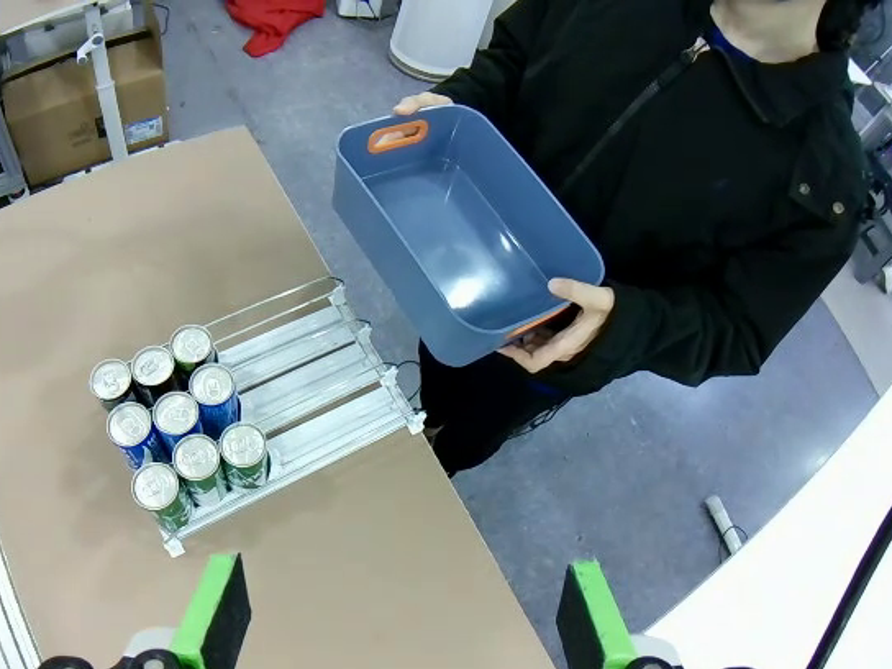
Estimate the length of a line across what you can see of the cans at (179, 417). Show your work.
Real size ≈ 5.5 cm
Edges: (158, 435), (196, 403)
Apparent size = √((196 − 158)² + (435 − 403)²) = 50 px
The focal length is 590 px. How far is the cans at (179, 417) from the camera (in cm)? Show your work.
Distance from the camera = focal length × real size ÷ apparent size = 590 × 5.5 ÷ 50 = 64.9 cm
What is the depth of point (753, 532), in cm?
190.3
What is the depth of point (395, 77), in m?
2.40
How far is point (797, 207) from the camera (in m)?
0.50
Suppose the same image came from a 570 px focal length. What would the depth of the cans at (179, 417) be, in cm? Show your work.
Distance from the camera = focal length × real size ÷ apparent size = 570 × 5.5 ÷ 50 = 62.7 cm
